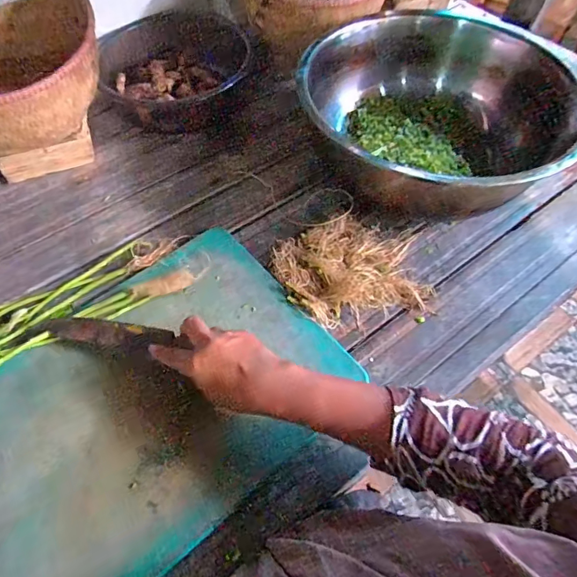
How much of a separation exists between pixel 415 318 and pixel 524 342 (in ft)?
4.192

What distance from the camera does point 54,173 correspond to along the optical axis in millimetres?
650

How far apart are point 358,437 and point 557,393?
1.449 meters

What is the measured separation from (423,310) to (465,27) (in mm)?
414

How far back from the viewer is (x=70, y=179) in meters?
0.650

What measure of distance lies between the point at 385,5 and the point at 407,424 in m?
0.747

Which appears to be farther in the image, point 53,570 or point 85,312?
point 85,312

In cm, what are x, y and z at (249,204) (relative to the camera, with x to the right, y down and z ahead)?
(-6.3, -13.1, 63.7)

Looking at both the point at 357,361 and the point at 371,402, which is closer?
the point at 371,402

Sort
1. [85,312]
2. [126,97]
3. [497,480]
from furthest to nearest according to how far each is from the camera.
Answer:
[126,97] > [85,312] > [497,480]

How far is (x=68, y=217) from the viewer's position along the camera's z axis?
604mm

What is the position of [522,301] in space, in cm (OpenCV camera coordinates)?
(29.1, 1.2, 57.3)

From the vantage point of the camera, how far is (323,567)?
297mm

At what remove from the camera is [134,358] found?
18.62 inches

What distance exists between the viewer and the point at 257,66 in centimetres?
71.5

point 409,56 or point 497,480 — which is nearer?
point 497,480

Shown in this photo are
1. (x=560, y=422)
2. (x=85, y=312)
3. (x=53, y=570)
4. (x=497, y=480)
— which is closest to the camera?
(x=497, y=480)

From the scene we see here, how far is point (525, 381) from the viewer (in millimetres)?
1561

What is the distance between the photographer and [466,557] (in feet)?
0.856

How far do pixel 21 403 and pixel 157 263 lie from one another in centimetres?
22.7

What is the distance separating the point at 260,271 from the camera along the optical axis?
561 mm

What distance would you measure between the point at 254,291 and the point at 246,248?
75 millimetres

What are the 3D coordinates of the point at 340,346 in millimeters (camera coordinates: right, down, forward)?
(58, 66, 525)
